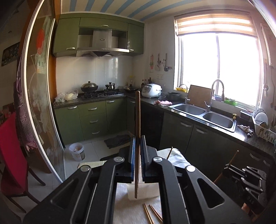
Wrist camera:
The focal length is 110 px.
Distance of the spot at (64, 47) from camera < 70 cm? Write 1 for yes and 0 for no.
0

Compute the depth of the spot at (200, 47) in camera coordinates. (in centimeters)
118.0 cm

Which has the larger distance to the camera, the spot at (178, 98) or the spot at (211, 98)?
the spot at (178, 98)

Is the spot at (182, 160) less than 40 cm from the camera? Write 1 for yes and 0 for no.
0

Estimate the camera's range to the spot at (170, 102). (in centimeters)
132.9 cm

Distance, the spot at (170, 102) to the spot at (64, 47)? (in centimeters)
183.5 cm

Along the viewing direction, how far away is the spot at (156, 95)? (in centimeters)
166.2 cm

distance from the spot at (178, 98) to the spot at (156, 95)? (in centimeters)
35.5 cm

